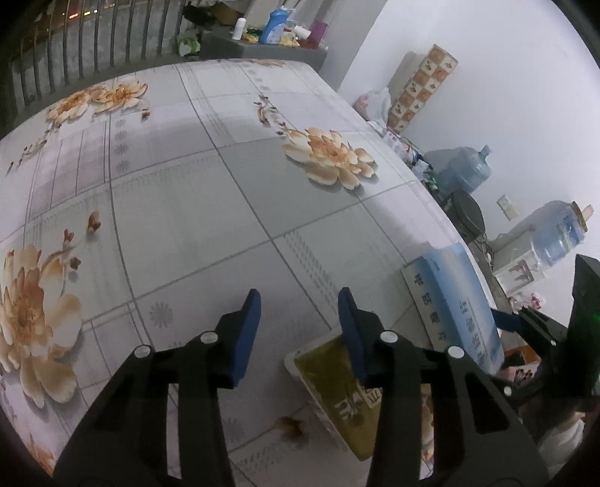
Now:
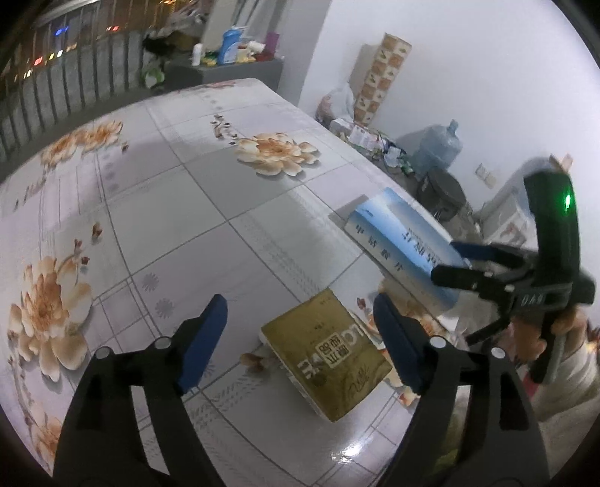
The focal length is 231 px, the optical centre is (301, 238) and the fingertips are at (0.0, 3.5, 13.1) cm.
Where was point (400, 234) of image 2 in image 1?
[458, 299]
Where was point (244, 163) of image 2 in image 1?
[294, 162]
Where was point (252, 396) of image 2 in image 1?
[285, 461]
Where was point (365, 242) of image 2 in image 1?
[418, 296]
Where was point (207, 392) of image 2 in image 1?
[232, 456]
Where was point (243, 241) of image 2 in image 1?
[290, 272]
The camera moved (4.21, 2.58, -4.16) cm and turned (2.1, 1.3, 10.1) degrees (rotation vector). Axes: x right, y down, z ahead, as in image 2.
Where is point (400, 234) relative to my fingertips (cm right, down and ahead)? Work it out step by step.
In image 1: (458, 299)
Lens distortion: too large to triangulate
Estimated depth ≈ 19.4 cm
Right of the camera ≈ 8.9 cm
Down from the camera ≈ -0.4 cm
Offset = (right, down, depth) - fingertips = (8.9, -0.4, 19.4) - (0.0, 3.5, 13.1) = (8.9, -3.9, 6.3) cm
Would closing now pinch that exact spot? no
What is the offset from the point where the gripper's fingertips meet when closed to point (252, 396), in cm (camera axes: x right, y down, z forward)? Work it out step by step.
In image 1: (285, 461)
Lens distortion: too large to triangulate
Estimated depth ≈ 11.9 cm
Right of the camera ≈ -3.1 cm
Down from the camera ≈ 10.1 cm
Offset = (right, down, depth) - fingertips = (-3.1, 10.1, 11.9) - (0.0, 3.5, 13.1) = (-3.1, 6.6, -1.2) cm
Would closing now pinch that exact spot? no
